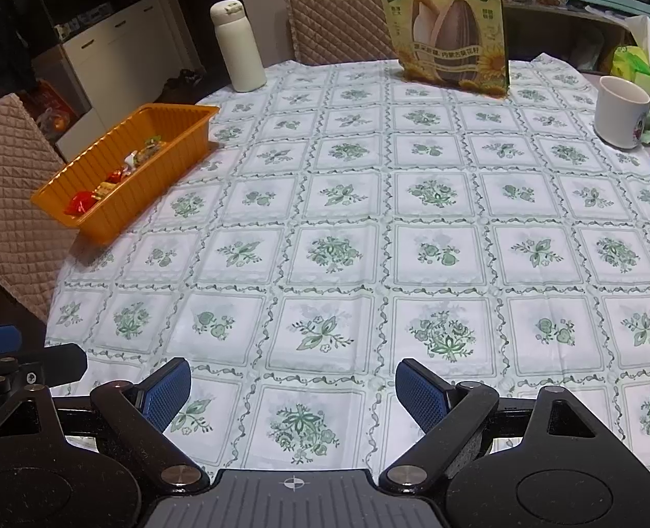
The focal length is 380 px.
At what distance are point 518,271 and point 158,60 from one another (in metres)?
3.087

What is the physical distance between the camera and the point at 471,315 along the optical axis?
0.304 meters

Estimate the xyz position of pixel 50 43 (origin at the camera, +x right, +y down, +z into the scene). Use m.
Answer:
(-1.582, -1.331, 1.566)

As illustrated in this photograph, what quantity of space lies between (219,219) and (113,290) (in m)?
0.151

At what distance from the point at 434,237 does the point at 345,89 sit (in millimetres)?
371

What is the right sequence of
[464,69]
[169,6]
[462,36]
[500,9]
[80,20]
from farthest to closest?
1. [169,6]
2. [80,20]
3. [464,69]
4. [462,36]
5. [500,9]

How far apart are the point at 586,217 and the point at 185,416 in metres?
0.441

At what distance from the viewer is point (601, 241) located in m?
0.325

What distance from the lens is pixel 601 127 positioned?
42.5 cm

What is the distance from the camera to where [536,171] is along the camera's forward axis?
1.330 ft

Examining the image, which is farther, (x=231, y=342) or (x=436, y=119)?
(x=436, y=119)

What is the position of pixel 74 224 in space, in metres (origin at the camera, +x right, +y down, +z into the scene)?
(-0.290, -0.048, 0.379)

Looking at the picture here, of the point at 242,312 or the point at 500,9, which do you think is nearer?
the point at 242,312

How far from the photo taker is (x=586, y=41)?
3.100 feet

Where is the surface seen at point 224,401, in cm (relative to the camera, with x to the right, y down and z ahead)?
(-8.0, 11.1, 28.9)

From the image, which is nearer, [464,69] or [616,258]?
[616,258]

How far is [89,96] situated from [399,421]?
8.152 ft

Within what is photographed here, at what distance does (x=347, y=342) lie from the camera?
30.8cm

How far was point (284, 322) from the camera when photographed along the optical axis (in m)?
0.332

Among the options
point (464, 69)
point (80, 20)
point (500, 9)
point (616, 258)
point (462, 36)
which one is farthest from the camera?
point (80, 20)

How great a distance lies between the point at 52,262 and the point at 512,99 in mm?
1153

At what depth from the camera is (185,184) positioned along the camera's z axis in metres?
0.500

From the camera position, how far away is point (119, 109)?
217.4 cm
